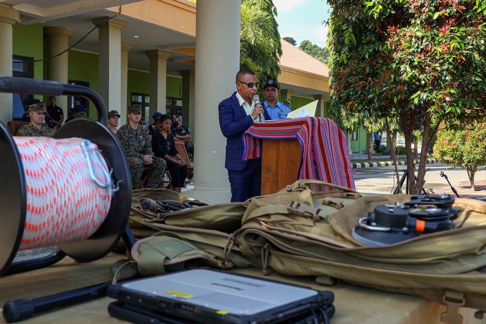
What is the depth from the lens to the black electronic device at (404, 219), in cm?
161.1
